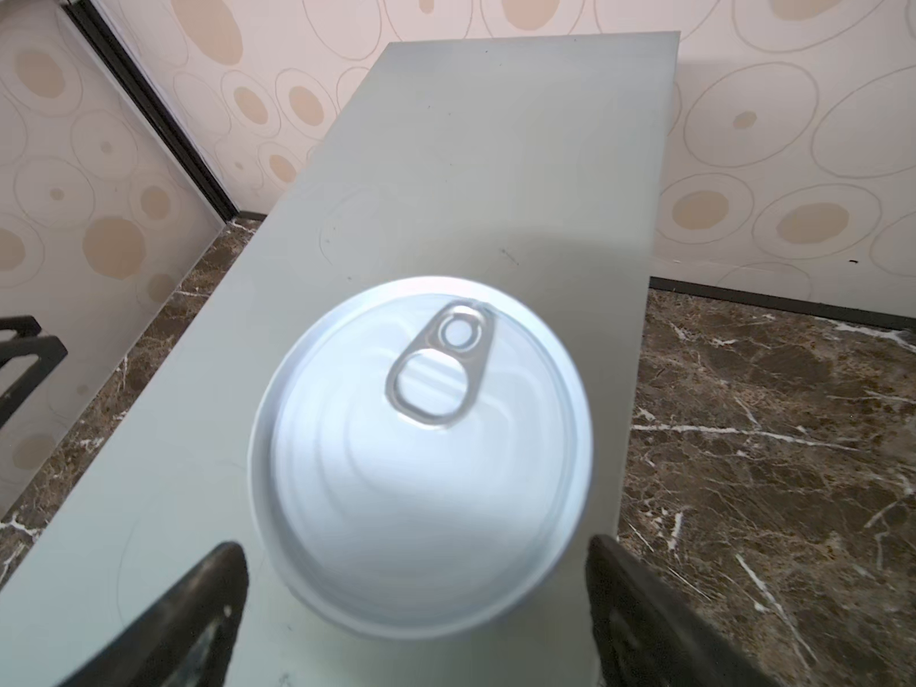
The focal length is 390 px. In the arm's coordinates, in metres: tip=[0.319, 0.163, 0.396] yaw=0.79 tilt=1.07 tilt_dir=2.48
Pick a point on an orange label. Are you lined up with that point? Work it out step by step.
Orange label: pixel (420, 453)
Going straight down, the gripper lands at: (434, 573)
Gap right in the image ~ -0.004 m
Gap up in the image ~ 0.037 m
Image right, in the arm's axes = (cos(yaw), sin(yaw)) = (cos(0.79), sin(0.79)) = (0.704, 0.710)
Image up, in the arm's axes = (-sin(yaw), cos(yaw)) = (-0.710, 0.704)
Move = gap right * image right + gap up * image up = -0.004 * (0.704, 0.710) + 0.037 * (-0.710, 0.704) = (-0.029, 0.023) m
Goal = tip + move = (0.319, 0.163) + (-0.029, 0.023) = (0.290, 0.186) m
Distance to move = sqrt((-0.029)**2 + 0.023**2) = 0.037 m
Lined up (within 0.02 m)? 0.037 >= 0.02, so no
